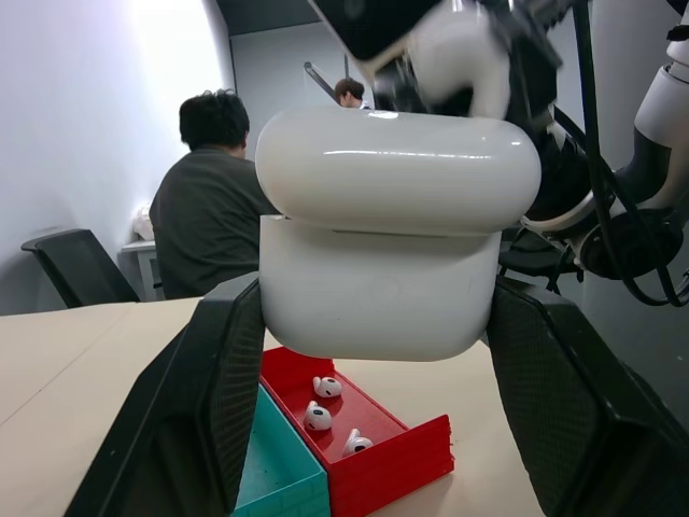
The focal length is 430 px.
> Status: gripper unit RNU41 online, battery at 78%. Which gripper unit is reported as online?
The gripper unit reported as online is RNU41.
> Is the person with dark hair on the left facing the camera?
No, that person has their back to the camera.
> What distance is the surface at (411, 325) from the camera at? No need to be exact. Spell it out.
nine centimetres
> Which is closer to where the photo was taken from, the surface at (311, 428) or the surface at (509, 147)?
the surface at (509, 147)
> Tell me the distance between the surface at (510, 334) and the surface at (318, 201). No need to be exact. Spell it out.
five centimetres
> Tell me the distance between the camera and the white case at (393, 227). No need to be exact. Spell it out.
eight centimetres
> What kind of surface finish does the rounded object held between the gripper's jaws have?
It has a smooth, glossy finish that reflects the light.
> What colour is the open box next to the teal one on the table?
The open box next to the teal one is red.
